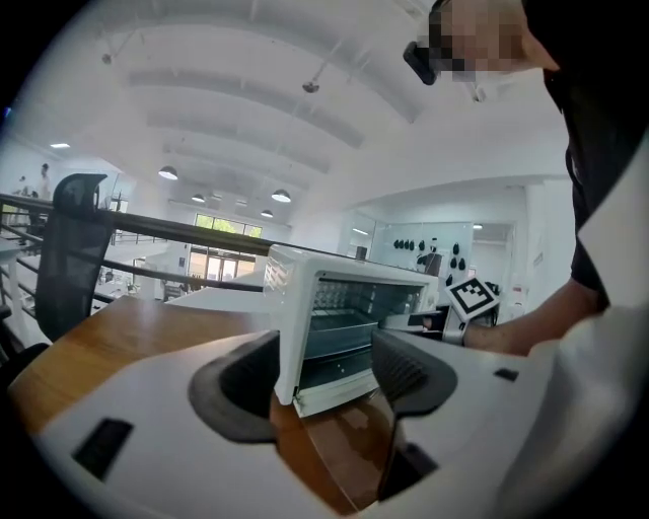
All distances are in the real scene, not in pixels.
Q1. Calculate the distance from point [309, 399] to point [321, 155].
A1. 15.3 feet.

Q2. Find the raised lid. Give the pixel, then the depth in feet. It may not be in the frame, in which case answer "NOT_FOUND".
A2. NOT_FOUND

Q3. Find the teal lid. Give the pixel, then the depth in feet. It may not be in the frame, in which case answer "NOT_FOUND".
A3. NOT_FOUND

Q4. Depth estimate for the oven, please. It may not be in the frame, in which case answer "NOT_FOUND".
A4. 1.7 feet.

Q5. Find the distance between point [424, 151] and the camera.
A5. 5.7 feet.

